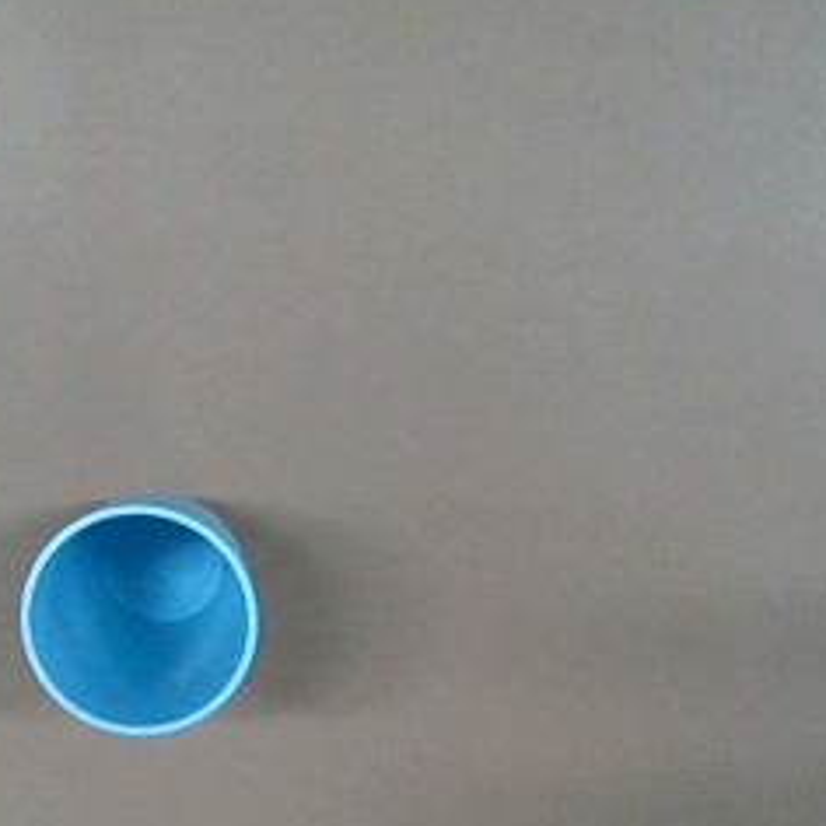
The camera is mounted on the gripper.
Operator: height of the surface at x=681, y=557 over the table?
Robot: around 0.0 inches
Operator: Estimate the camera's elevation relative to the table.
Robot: around 21.4 inches
